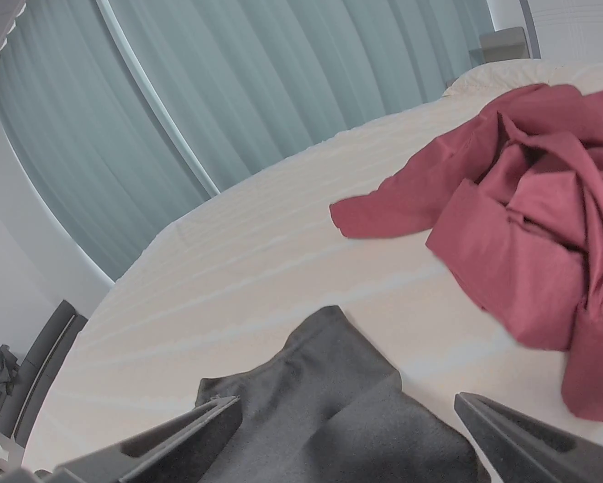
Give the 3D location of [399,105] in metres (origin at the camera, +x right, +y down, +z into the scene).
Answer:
(0.471, -0.714, 1.082)

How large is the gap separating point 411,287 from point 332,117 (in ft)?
3.974

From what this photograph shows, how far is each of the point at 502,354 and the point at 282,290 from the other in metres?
0.200

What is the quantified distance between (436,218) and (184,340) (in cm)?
30.6

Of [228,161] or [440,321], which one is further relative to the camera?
[228,161]

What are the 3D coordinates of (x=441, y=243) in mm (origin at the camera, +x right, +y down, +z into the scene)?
(101, -1, 154)

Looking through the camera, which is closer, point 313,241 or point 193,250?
point 313,241

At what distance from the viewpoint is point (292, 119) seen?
119.7cm

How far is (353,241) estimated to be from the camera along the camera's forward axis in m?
0.250

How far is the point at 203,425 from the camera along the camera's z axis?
0.209 ft

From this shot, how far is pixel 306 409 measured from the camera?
116 millimetres

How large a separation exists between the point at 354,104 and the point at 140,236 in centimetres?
175.3

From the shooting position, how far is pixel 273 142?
4.177 feet

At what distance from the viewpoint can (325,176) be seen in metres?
0.499

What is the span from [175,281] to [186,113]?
1.176 m

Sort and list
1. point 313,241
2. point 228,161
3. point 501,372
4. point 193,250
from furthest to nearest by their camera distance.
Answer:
point 228,161
point 193,250
point 313,241
point 501,372

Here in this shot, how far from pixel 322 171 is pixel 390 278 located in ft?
1.317

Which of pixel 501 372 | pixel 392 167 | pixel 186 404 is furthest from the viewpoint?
pixel 392 167

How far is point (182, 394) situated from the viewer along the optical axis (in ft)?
0.626

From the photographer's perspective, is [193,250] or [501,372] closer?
[501,372]

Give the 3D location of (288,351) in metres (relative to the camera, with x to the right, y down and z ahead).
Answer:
(-0.011, 0.075, 0.153)

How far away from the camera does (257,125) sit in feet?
4.051

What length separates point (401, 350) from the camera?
0.127 m
